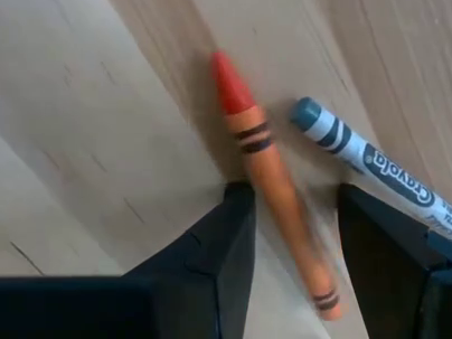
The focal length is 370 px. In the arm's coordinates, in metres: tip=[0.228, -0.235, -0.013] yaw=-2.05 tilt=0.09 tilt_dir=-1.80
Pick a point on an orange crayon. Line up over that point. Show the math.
Orange crayon: pixel (276, 188)
Where the gripper would land: (301, 199)
Error right in the picture ≈ -0.009 m
Error up in the picture ≈ 0.008 m
Picture right, in the arm's axes = (cos(yaw), sin(yaw)) = (cos(-2.05), sin(-2.05)) = (-0.461, -0.887)
Picture up, in the arm's axes = (-sin(yaw), cos(yaw)) = (0.887, -0.461)
Move = error right × picture right + error up × picture up = -0.009 × (-0.461, -0.887) + 0.008 × (0.887, -0.461) = (0.011, 0.004) m
Goal = tip + move = (0.228, -0.235) + (0.011, 0.004) = (0.239, -0.231) m
Distance to move = √(0.011² + 0.004²) = 0.012 m
Lined up before moving (within 0.02 m)? 0.012 < 0.02, so yes
